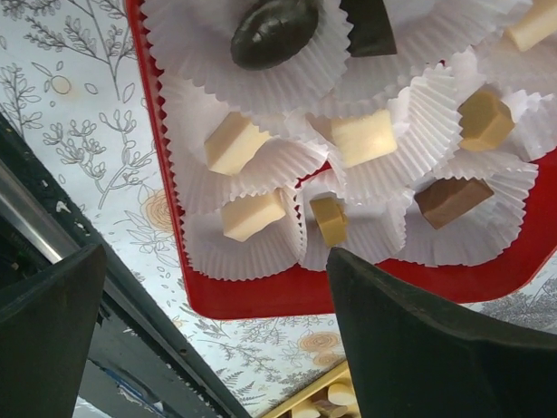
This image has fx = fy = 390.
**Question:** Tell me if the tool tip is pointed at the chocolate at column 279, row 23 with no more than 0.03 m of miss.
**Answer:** no

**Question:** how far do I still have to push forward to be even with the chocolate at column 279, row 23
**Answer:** about 6.5 cm

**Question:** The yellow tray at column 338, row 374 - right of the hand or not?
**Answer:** yes

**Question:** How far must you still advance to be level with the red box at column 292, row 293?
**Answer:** about 2.5 cm

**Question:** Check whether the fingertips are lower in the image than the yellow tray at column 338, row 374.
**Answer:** no

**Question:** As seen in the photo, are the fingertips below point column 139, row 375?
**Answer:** no

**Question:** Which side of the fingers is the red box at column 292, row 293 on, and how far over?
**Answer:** right 4.3 cm

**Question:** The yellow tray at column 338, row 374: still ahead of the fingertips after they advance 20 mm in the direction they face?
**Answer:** yes

